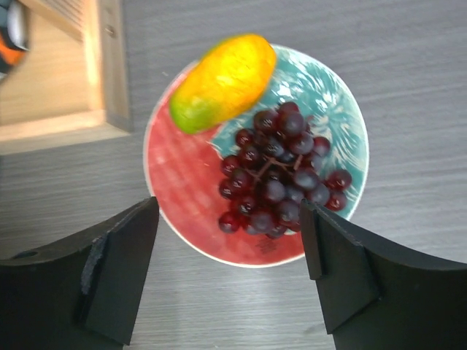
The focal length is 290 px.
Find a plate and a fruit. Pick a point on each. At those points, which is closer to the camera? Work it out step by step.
Plate: pixel (184, 175), depth ≈ 29.5 cm
Fruit: pixel (229, 79), depth ≈ 23.3 cm
Depths: 23.3 < 29.5
Closer to the camera: fruit
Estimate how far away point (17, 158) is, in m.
0.340
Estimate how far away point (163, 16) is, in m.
0.322
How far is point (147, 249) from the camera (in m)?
0.133
